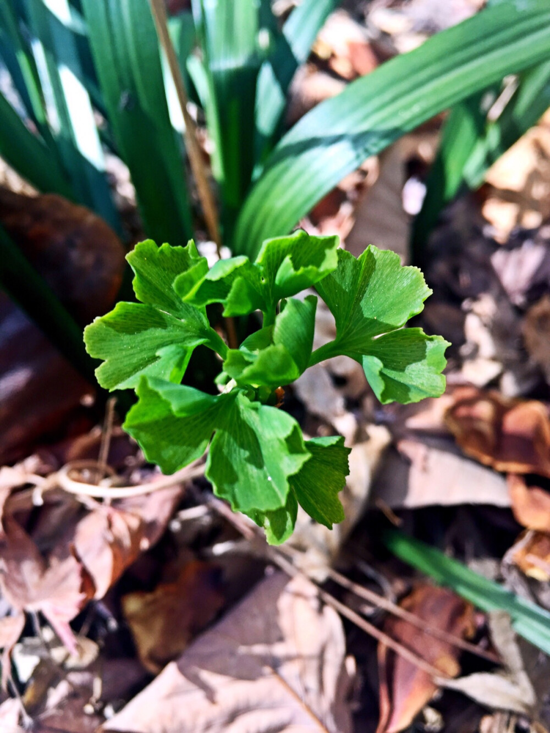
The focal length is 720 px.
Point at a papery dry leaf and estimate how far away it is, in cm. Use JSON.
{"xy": [435, 479], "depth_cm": 25.5}
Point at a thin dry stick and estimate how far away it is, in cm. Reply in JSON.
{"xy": [330, 598], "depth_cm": 23.5}
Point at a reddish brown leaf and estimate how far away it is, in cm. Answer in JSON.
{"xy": [172, 613], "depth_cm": 22.8}
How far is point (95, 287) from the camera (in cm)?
23.2
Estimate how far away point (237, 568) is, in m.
0.246
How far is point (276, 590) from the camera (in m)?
0.238
